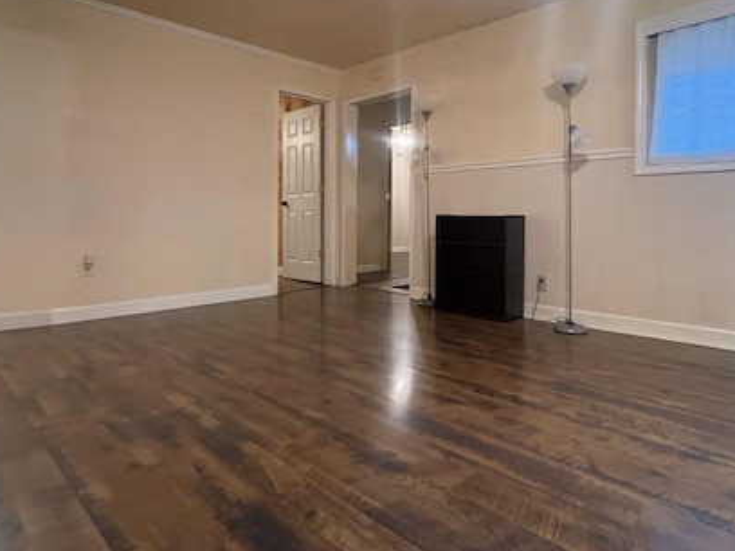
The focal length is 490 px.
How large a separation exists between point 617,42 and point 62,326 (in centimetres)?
453

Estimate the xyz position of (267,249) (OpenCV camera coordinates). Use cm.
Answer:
(-104, -30, 495)

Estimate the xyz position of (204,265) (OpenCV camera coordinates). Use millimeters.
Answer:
(-1521, -118, 4457)

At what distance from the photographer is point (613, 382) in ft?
8.25

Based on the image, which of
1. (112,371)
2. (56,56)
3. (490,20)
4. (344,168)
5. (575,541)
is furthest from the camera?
(344,168)

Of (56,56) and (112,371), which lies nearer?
(112,371)

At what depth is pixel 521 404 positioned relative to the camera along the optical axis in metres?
2.21

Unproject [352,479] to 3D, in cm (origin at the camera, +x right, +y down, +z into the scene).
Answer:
(-5, 61, 157)

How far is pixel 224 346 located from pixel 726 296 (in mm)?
3130

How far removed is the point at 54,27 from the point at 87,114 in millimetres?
653

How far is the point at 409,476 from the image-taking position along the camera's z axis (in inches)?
63.2

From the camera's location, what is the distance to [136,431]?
188 cm

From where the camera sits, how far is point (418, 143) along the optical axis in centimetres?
474

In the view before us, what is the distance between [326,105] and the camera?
550 cm

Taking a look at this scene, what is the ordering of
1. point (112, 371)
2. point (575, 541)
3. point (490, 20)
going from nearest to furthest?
point (575, 541) → point (112, 371) → point (490, 20)

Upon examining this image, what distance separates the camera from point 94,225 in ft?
12.2

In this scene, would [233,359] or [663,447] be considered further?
[233,359]

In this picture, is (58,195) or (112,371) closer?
(112,371)

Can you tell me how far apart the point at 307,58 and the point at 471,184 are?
7.46 feet

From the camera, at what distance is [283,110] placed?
6.40 m

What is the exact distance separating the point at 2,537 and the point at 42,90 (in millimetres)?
3257

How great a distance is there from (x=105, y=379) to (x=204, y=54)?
3.11 m

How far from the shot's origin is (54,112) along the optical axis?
3.43 metres
